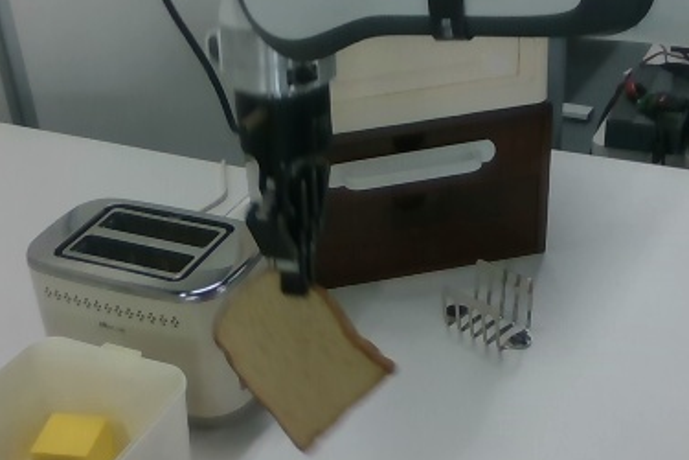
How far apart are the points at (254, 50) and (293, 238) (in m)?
0.16
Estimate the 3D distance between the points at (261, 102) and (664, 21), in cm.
32.0
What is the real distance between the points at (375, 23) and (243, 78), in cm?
18.3
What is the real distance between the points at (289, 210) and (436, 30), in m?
0.27
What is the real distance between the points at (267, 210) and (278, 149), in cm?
4.7
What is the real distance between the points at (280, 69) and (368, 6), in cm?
16.2
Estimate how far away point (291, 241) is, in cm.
89.4
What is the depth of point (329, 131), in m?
0.87
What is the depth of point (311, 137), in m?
0.86
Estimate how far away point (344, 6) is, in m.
0.67
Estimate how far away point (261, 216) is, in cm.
85.5
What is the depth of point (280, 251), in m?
0.89
